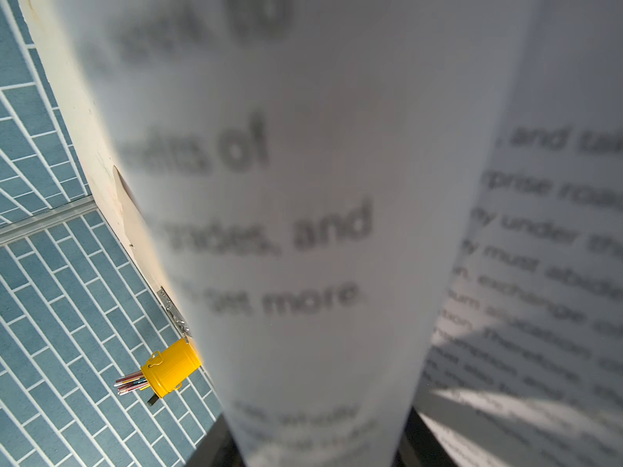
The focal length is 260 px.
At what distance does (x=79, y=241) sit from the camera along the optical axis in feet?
2.467

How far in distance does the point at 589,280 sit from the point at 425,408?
0.210ft

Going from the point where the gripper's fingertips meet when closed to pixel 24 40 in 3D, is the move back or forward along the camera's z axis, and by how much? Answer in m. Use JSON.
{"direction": "forward", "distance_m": 0.215}

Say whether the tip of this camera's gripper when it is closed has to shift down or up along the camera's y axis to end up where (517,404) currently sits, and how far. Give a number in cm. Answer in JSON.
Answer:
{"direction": "up", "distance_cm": 1.7}

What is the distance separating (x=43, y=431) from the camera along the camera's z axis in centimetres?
64.2

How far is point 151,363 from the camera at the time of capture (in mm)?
658

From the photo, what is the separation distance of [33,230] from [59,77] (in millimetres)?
666

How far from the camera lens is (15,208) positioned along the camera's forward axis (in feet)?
2.024

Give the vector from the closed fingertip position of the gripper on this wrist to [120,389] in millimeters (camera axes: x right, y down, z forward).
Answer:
(-486, 318, 562)

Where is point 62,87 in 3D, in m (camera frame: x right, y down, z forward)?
(-0.259, -0.141, 0.279)

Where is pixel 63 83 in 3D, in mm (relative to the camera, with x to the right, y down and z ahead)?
(-243, -138, 264)

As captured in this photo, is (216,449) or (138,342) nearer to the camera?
(216,449)

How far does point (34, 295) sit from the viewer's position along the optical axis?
68.1cm

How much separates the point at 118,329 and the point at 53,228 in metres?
0.314

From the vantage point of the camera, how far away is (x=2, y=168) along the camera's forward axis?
47.2 centimetres

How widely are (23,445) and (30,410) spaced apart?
72mm

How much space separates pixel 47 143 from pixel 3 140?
0.062 metres

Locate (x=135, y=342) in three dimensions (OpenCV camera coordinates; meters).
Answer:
(-0.530, 0.309, 0.778)

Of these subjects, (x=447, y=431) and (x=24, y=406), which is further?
(x=24, y=406)

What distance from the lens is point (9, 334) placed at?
0.644m

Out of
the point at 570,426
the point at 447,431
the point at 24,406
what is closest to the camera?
the point at 570,426

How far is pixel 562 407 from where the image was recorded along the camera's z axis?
5.1cm

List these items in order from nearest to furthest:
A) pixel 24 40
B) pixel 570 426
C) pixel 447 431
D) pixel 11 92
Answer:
pixel 570 426 → pixel 447 431 → pixel 24 40 → pixel 11 92

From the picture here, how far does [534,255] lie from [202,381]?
101.6cm

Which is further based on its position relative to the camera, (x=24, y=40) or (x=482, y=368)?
(x=24, y=40)

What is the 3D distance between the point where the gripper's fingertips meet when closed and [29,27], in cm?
38.3

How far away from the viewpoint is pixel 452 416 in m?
0.075
